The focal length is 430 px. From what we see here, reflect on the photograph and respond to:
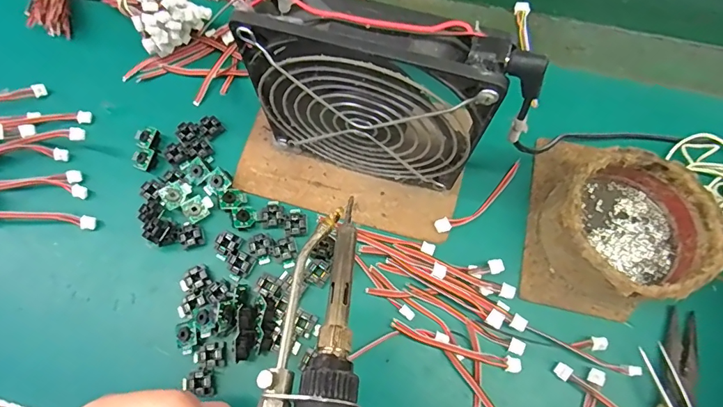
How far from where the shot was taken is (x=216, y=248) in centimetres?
27.1

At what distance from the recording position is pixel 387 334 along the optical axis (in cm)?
25.5

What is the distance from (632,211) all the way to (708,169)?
64 mm

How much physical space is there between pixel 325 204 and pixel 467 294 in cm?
10.4

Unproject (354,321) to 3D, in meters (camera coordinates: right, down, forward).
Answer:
(-0.005, 0.070, 0.257)

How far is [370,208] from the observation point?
0.282m

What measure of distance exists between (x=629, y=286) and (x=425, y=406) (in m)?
0.127

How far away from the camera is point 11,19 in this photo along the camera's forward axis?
38.7 centimetres

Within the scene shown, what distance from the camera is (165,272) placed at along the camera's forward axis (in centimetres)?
26.7

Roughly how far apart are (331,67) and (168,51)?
0.187m

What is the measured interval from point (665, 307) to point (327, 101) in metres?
0.231

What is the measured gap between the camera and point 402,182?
28.7 cm

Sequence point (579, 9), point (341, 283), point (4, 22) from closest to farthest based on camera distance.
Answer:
point (341, 283), point (579, 9), point (4, 22)

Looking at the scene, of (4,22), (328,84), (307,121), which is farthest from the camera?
(4,22)

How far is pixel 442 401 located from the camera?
0.247 metres

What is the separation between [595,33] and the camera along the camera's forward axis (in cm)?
33.1

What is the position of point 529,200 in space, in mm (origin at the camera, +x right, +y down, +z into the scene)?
(108, -2, 285)

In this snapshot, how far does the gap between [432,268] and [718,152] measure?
210mm

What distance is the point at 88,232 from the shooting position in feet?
0.899

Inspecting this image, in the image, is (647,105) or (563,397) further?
(647,105)

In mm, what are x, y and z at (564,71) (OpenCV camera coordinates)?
(143, -94, 317)

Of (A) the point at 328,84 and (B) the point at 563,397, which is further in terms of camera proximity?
(B) the point at 563,397
